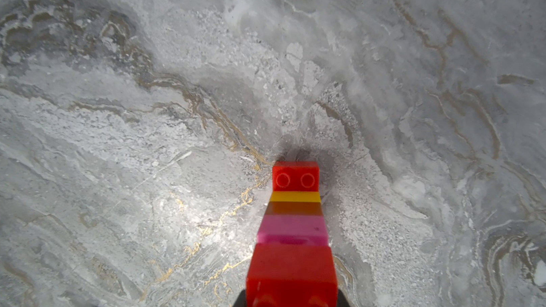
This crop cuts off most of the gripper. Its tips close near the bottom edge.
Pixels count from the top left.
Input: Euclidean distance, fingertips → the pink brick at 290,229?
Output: 2.8 centimeters
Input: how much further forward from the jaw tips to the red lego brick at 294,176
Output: 6.5 centimeters
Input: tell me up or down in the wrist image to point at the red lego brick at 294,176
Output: Up
